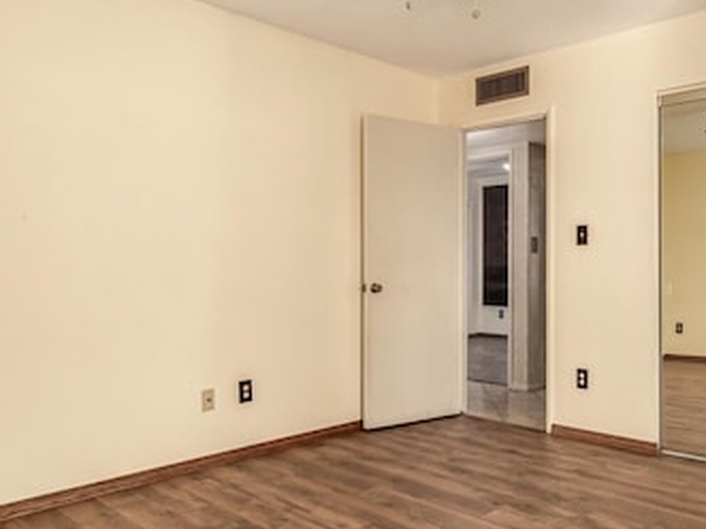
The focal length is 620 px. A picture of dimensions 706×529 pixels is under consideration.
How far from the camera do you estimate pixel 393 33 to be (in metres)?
3.82

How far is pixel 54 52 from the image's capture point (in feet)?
10.3

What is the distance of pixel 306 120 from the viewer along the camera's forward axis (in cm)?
402

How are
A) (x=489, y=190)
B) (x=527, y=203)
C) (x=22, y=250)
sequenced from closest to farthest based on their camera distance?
(x=22, y=250) < (x=527, y=203) < (x=489, y=190)

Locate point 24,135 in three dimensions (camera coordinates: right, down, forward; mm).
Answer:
(-1427, -579, 3063)

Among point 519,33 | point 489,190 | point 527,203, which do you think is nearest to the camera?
point 519,33

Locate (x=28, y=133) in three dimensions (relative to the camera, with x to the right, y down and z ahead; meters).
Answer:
(-1.41, -0.59, 3.07)

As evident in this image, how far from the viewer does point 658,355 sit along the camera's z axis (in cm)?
336

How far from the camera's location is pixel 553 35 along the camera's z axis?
3650 mm

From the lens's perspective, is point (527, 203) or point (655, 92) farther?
point (527, 203)

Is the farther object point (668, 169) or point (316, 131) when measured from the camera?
point (316, 131)

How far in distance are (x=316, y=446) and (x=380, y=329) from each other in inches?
33.4

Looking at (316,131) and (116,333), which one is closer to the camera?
(116,333)

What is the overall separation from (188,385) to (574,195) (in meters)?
2.53

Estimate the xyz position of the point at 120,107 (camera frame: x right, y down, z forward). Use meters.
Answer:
(-1.12, -0.78, 3.33)

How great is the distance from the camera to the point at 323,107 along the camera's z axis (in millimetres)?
4102

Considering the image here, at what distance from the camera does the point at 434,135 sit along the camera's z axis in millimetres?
4422

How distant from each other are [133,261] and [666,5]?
312cm

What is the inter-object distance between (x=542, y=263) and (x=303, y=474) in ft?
9.60

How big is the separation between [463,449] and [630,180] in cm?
190

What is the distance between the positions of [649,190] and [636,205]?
117 mm

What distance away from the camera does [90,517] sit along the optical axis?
9.72 ft

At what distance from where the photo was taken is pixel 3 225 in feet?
9.89
